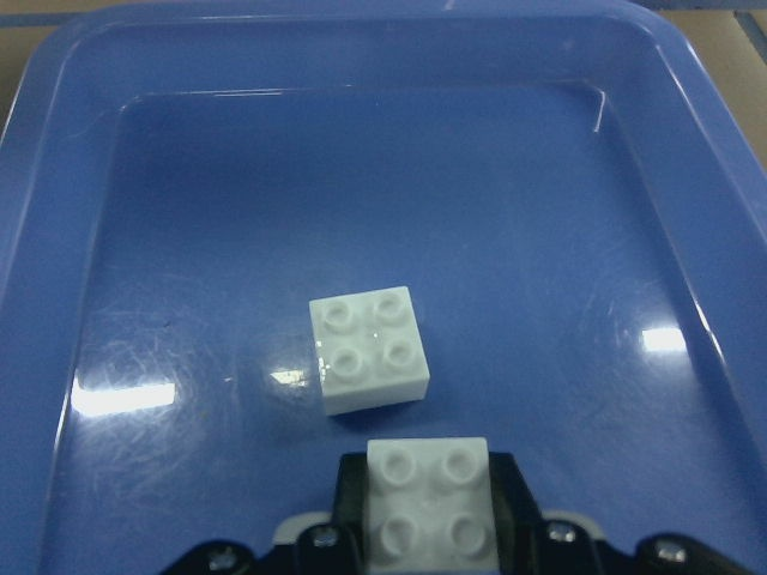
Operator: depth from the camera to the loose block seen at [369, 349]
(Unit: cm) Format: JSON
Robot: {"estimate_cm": 16.5}
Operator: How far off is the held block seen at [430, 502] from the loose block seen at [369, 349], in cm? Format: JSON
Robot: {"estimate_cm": 4.7}
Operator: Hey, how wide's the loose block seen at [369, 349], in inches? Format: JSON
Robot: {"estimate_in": 1.2}
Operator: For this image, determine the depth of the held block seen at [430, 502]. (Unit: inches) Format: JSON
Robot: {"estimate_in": 5.5}
